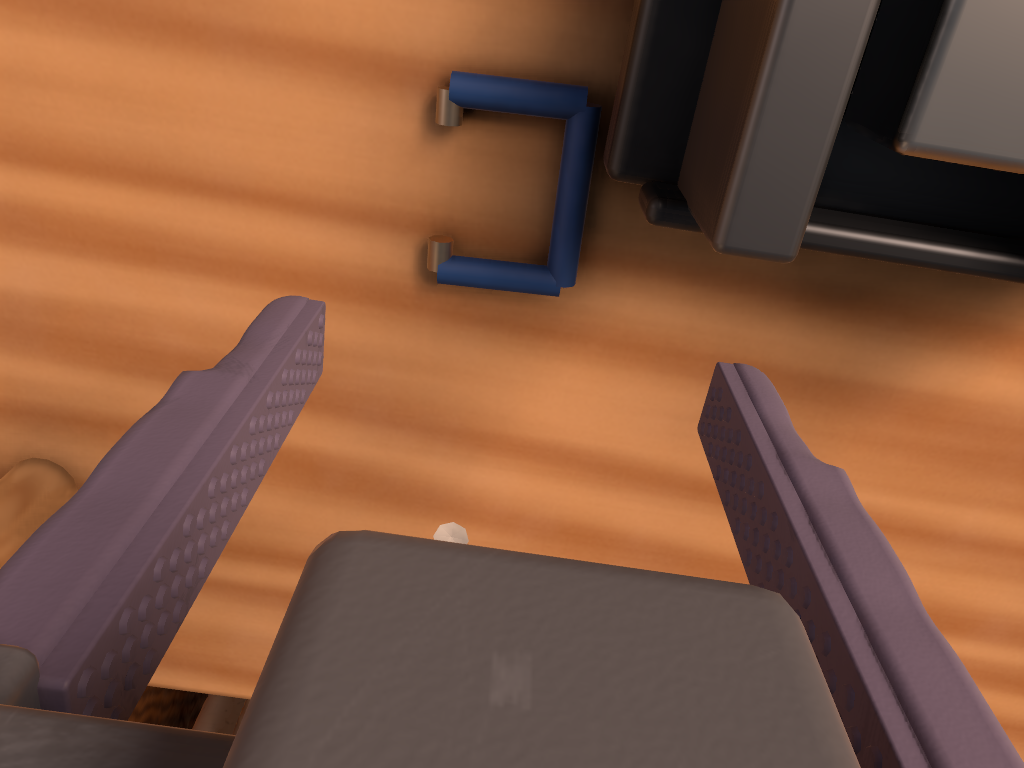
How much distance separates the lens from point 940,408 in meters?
0.28

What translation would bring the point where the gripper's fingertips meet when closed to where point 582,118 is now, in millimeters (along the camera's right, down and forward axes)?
(20, -74, 66)

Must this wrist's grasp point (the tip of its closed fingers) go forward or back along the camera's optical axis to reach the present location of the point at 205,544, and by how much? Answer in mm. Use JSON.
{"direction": "back", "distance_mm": 62}

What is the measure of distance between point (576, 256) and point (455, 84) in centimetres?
6.4

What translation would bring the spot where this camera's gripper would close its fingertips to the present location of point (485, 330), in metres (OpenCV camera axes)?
(-0.010, -0.015, 0.108)

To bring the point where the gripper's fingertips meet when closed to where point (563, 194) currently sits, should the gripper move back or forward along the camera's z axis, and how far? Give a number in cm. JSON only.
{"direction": "forward", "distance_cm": 7.7}

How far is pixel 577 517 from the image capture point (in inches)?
12.27

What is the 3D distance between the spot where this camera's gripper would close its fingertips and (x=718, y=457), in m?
0.04

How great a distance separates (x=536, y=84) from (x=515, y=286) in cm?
6.2

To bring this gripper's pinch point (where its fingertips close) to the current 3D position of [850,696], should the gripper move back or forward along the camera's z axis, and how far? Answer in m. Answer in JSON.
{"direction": "back", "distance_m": 0.077}

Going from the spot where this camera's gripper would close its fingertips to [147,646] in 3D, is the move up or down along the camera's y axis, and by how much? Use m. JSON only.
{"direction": "down", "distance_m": 0.034}

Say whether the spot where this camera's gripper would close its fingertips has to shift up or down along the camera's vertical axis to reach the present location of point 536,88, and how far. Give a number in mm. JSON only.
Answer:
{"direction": "up", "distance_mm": 82}

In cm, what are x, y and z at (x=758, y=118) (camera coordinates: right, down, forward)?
(5.1, -5.5, 16.6)

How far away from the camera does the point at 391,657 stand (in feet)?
0.14

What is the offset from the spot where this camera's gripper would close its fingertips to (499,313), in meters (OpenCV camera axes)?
(-0.005, -0.020, 0.105)

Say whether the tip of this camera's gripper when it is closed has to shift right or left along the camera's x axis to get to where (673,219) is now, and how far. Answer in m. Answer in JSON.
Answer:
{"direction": "right", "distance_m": 0.042}

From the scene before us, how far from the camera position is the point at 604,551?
0.32 meters

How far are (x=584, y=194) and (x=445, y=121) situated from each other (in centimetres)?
4.7

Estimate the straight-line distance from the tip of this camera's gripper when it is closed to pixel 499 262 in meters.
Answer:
0.10

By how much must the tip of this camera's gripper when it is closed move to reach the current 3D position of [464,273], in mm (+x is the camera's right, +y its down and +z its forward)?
(-16, -32, 89)
